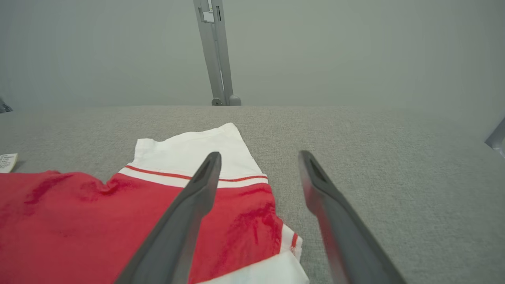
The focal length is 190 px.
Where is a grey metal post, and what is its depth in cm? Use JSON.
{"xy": [215, 51], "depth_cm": 56.1}
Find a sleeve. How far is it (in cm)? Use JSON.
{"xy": [189, 154], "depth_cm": 24.7}
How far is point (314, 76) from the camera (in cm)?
57.3
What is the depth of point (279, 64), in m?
0.566
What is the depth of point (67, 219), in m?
0.173
